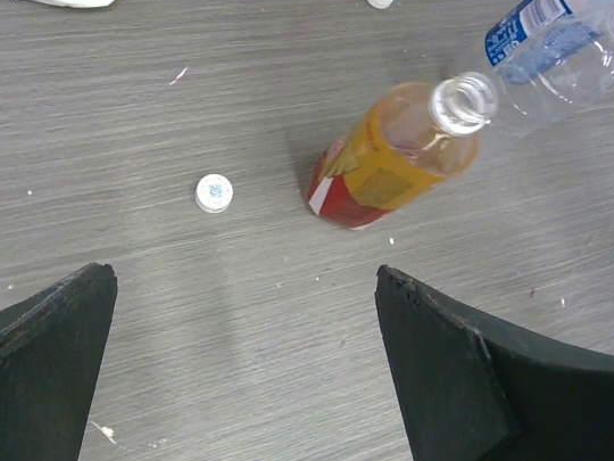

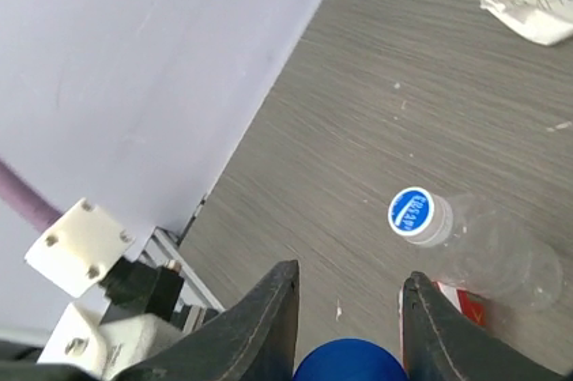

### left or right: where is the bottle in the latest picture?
Right.

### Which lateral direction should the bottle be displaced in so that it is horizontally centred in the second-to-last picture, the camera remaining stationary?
Left.

